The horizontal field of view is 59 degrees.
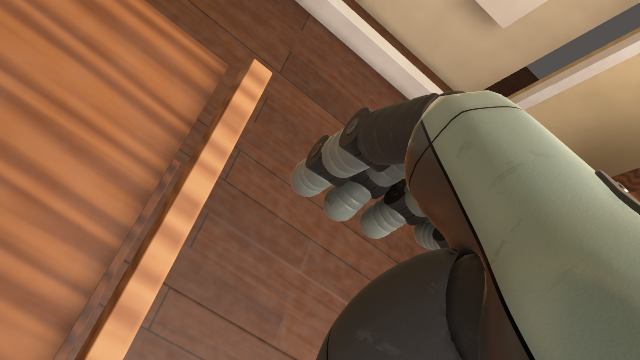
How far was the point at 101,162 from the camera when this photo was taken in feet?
1.93

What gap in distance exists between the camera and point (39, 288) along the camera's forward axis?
1.682 feet

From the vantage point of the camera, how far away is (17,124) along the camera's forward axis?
549 mm

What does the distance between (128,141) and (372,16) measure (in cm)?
208.2

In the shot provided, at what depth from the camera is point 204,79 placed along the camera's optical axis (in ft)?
2.30

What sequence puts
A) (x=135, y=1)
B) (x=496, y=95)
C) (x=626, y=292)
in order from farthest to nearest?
(x=135, y=1) > (x=496, y=95) > (x=626, y=292)

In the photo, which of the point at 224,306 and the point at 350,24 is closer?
the point at 224,306

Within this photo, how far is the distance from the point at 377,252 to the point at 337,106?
23.22 inches

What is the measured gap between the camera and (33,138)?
1.817 ft

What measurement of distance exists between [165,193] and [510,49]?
1.61 m

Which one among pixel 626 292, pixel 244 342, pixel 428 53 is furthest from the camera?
pixel 428 53

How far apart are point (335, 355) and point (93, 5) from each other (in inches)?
25.08

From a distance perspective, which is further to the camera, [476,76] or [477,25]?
[476,76]

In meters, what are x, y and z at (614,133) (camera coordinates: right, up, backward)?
(1.265, 0.200, -2.439)

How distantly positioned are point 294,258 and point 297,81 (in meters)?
0.69

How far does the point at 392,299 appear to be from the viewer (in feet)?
0.33

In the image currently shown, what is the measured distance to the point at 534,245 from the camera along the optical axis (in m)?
0.09

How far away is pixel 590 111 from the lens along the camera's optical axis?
2388mm

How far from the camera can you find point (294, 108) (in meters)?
2.09

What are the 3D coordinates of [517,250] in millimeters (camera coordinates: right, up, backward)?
(31, -11, -89)

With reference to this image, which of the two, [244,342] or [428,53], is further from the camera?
[428,53]

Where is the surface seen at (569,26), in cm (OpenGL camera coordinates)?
(100.3, 61.7, -228.2)

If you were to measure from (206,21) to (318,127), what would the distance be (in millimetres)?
549
